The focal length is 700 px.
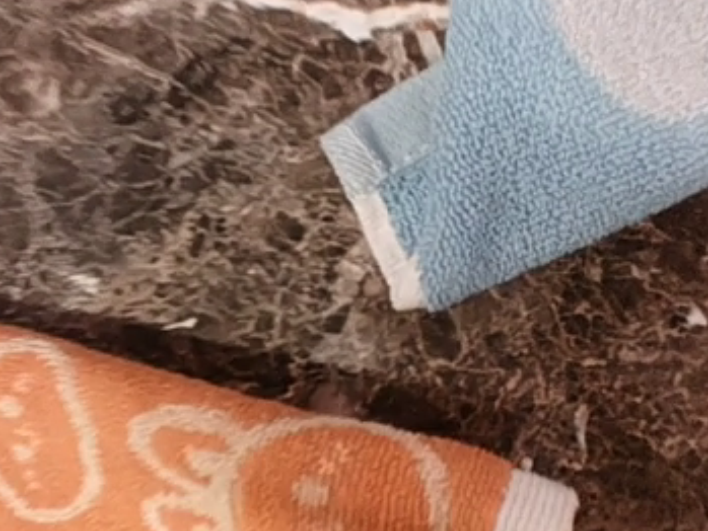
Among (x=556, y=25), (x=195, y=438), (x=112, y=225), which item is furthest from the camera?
(x=112, y=225)

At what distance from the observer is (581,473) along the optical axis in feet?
0.426

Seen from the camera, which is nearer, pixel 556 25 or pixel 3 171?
pixel 556 25

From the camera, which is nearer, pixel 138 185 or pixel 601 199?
pixel 601 199

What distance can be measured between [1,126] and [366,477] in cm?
13.6

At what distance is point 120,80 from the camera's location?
163 mm

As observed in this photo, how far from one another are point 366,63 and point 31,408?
113mm

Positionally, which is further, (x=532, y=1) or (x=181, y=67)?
(x=181, y=67)

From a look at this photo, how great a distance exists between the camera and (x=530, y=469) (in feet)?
0.435

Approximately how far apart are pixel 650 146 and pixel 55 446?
0.144 meters

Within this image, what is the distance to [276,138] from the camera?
0.151m

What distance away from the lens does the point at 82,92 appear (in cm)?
16.6

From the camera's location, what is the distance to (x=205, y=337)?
15.3cm

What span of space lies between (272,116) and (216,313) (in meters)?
0.046

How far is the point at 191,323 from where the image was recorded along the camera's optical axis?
0.154m

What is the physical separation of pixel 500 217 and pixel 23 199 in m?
0.124

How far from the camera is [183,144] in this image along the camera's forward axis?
15.7cm

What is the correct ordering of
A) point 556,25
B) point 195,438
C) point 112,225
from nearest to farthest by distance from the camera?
point 556,25
point 195,438
point 112,225

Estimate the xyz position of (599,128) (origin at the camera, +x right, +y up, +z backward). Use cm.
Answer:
(4.3, 2.4, -11.5)

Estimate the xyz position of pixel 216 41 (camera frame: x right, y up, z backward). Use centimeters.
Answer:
(-3.1, 5.3, -15.6)

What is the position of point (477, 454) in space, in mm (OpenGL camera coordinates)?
(25, -36, -130)

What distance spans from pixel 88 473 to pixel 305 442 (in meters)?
0.055

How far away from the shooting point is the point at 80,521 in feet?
0.492
